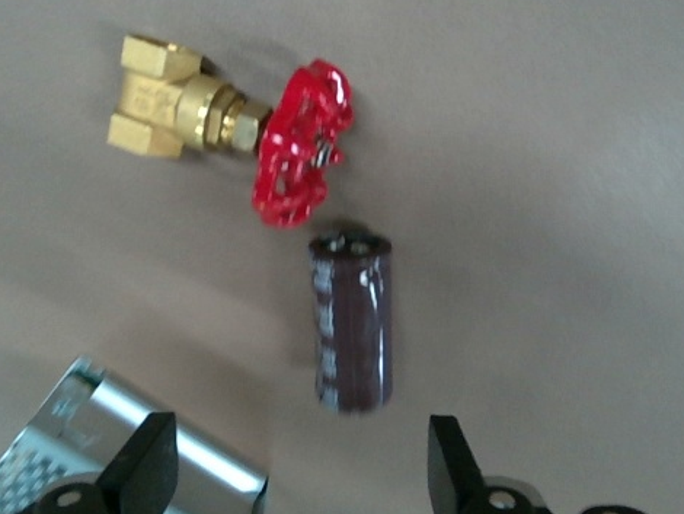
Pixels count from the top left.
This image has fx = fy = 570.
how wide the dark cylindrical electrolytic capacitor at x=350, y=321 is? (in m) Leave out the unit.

0.027

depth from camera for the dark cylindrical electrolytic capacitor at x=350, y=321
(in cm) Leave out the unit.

19.3

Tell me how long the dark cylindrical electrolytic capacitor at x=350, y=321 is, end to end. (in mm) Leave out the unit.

68

